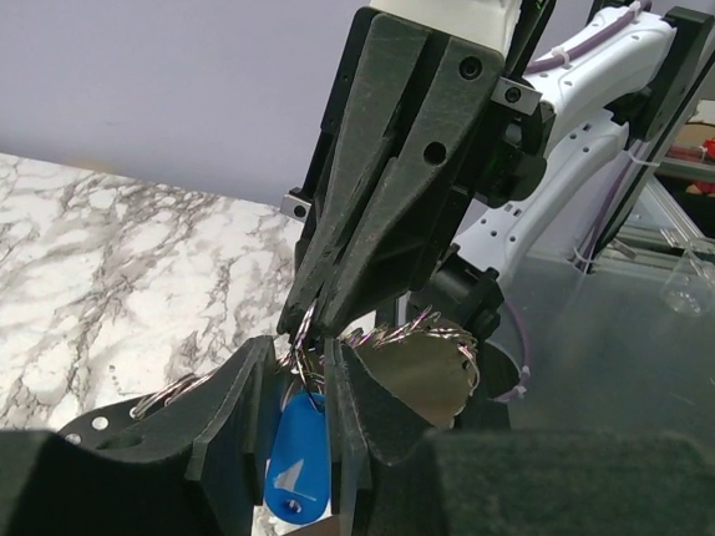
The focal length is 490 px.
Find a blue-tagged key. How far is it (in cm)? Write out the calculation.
Location: (298, 473)
Edge pixels: (297, 395), (297, 524)
Size in pixels = 524 - 395 = 129 px
Actual size ~ 3.9 cm
Distance = focal length * actual size / size in pixels = 490 * 3.9 / 129 = 14.8 cm
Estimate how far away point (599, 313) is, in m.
0.695
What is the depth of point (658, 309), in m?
0.718
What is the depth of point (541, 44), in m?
0.606
